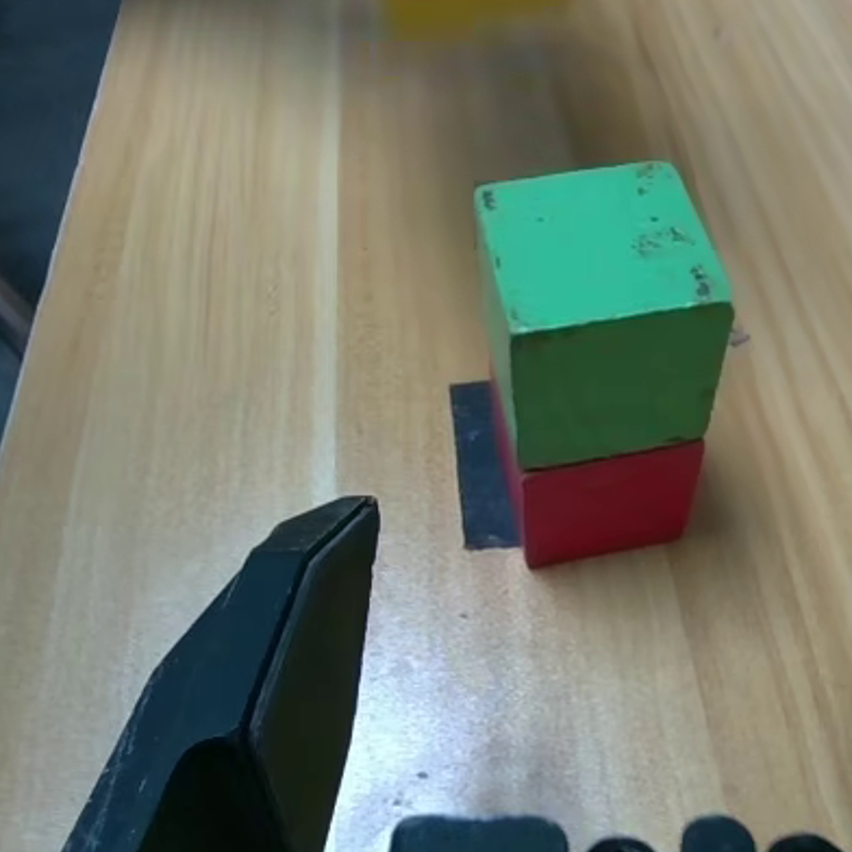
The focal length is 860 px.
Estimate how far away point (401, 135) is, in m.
0.302
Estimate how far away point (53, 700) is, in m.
0.189
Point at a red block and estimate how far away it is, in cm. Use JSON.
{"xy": [627, 503], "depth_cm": 19.2}
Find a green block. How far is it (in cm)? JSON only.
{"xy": [603, 277], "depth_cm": 15.1}
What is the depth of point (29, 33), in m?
1.619
